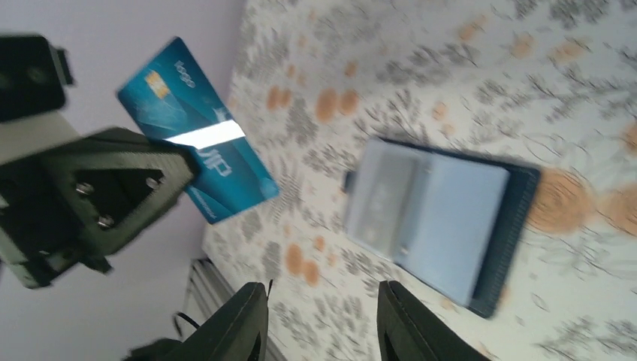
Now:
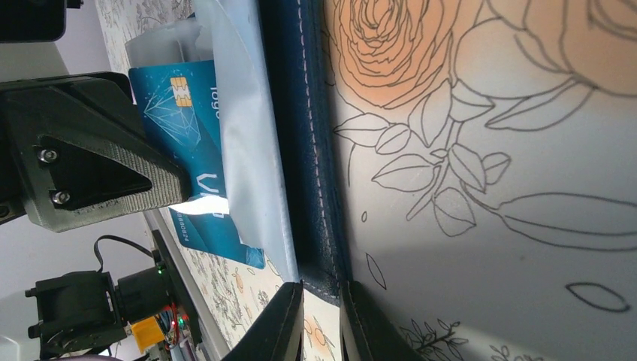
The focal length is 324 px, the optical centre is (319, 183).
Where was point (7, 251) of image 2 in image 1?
[66, 317]
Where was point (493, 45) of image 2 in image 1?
[597, 219]
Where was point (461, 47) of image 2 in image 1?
[585, 217]
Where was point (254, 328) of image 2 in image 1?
on the gripper
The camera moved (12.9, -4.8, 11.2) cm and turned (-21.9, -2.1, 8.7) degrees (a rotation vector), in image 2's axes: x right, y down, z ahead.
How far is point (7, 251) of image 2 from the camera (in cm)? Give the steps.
In image 1: (66, 317)
Lens distortion: small
Corrected for the turn = (66, 317) rotated by (21.9, 2.1, -8.7) degrees = (118, 216)
Disparity in x = 118 - 7 = 111 px
Pixels from centre = 118 - 319 = -201 px
Depth = (focal length × move right - pixels from centre × move ahead) / disparity = (324 × 12.9 - (-201) × 11.2) / 111 = (4179.6 - (-2251.2)) / 111 = 6430.8 / 111 = 57.9 cm
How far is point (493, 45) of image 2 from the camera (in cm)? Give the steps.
In image 1: (597, 219)
Lens distortion: small
Corrected for the turn = (597, 219) rotated by (21.9, 2.1, -8.7) degrees = (628, 44)
Disparity in x = 628 - 493 = 135 px
Pixels from centre = 628 - 319 = 309 px
Depth = (focal length × move right - pixels from centre × move ahead) / disparity = (324 × 12.9 - 309 × 11.2) / 135 = (4179.6 - 3460.8) / 135 = 718.8 / 135 = 5.3 cm
